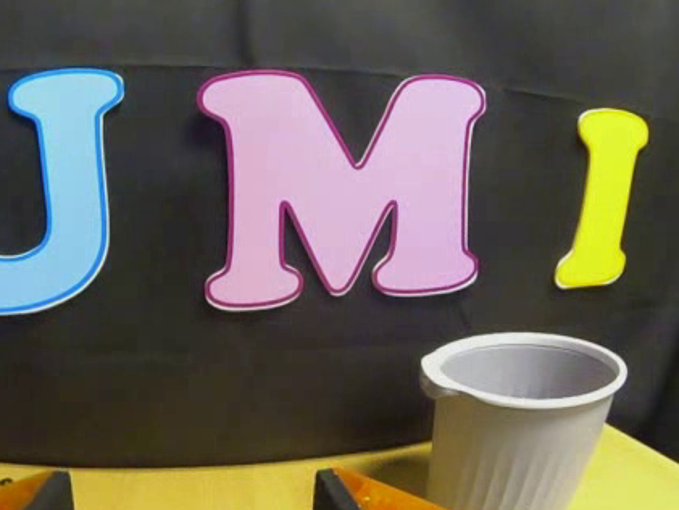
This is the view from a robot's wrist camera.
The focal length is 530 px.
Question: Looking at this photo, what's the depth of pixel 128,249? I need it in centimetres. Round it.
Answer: 53 centimetres

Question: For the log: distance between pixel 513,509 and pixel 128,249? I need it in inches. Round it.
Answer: 22 inches

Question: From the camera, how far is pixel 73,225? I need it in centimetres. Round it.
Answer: 50 centimetres

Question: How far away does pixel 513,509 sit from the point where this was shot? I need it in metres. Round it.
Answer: 0.49 metres

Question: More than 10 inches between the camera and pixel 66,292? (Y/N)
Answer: Y

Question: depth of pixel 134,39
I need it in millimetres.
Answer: 477 millimetres

